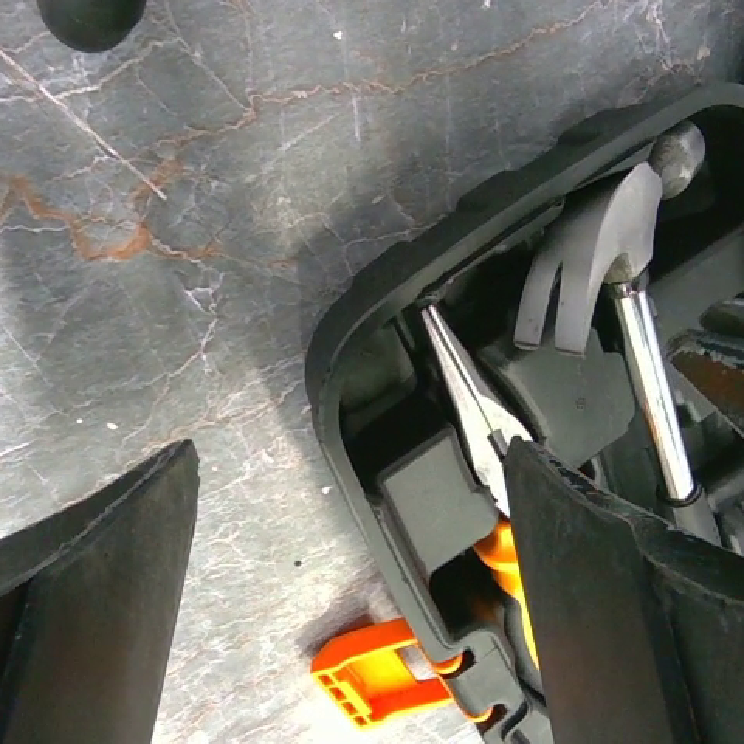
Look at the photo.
Prompt: gripper close to the hammer at 594,254: should it move right or left to line up? Return JSON.
Response: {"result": "right"}

Prompt: With the hammer at 594,254 as the fixed target, is the orange latch at 366,678 moved down or up in the image? Return JSON.
Response: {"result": "up"}

Prompt: Is the hammer at 594,254 found to the left or right of the orange latch at 366,678 in this wrist-cam image? Return JSON.
Response: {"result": "right"}

Prompt: If the orange latch at 366,678 stays put, does the hammer at 594,254 need a nudge closer to the camera or farther from the camera to meet it? Return JSON.
Response: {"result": "farther"}

